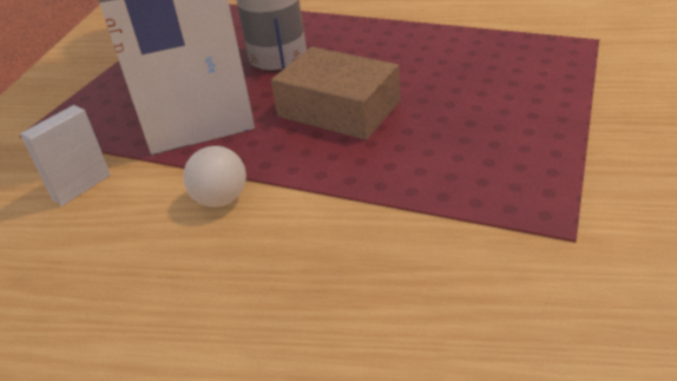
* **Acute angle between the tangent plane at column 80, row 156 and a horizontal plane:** 90 degrees
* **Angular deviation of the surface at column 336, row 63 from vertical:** 90 degrees
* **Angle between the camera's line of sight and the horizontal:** 41 degrees
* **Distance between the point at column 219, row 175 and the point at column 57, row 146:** 11.3 centimetres
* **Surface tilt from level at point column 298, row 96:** 90 degrees
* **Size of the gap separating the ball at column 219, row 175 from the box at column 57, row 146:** 7.2 centimetres
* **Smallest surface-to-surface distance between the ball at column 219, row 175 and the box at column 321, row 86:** 7.5 centimetres
